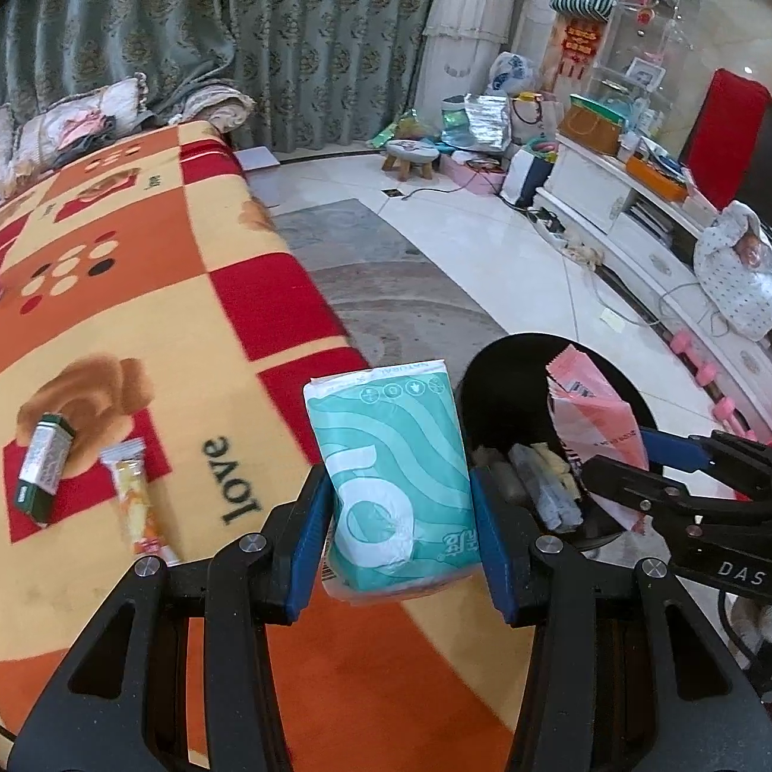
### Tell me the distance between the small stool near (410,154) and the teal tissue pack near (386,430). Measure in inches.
72.1 inches

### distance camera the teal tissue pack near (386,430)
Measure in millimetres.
Roughly 113 millimetres.

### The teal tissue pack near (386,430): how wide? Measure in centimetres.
Best guess: 4.2 centimetres.

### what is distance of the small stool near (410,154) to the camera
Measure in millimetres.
About 1530 millimetres.

